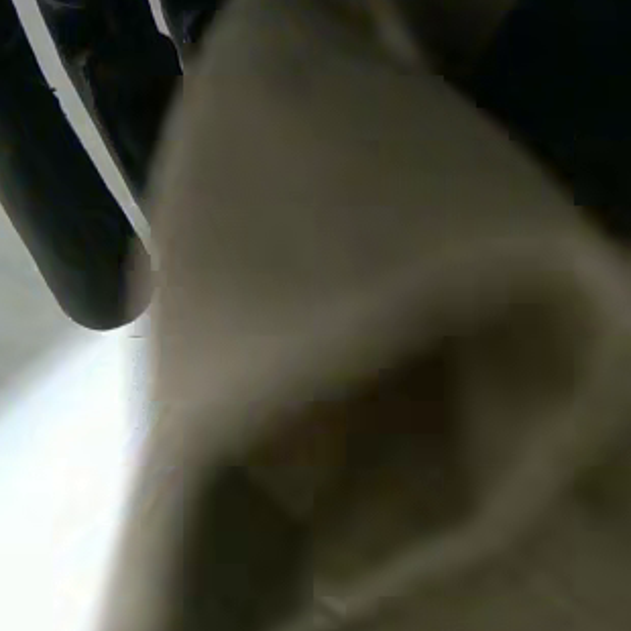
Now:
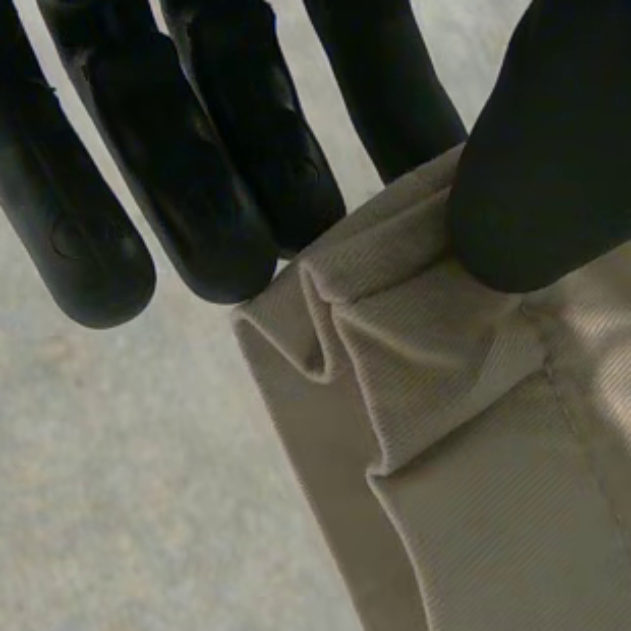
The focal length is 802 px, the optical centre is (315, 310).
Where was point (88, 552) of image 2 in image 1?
out of view
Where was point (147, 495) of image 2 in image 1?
out of view
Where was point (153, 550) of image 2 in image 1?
out of view
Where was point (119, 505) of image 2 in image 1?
out of view
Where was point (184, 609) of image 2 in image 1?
out of view
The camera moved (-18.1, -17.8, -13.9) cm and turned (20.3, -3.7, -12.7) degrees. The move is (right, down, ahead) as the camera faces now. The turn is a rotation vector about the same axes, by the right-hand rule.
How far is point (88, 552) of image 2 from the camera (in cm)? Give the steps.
In image 1: out of view, so can't triangulate
Estimated depth ≈ 70.3 cm
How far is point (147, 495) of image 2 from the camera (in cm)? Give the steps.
In image 1: out of view, so can't triangulate
Estimated depth ≈ 71.7 cm
